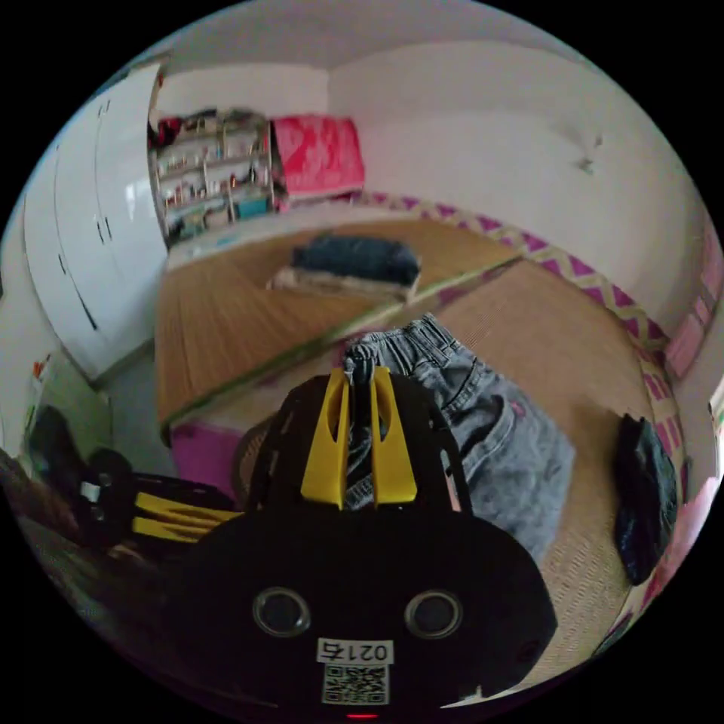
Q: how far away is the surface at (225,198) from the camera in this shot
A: 174.6 cm
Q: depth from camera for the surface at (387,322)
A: 52.8 cm
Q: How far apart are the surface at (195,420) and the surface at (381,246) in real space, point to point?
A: 64.2 cm
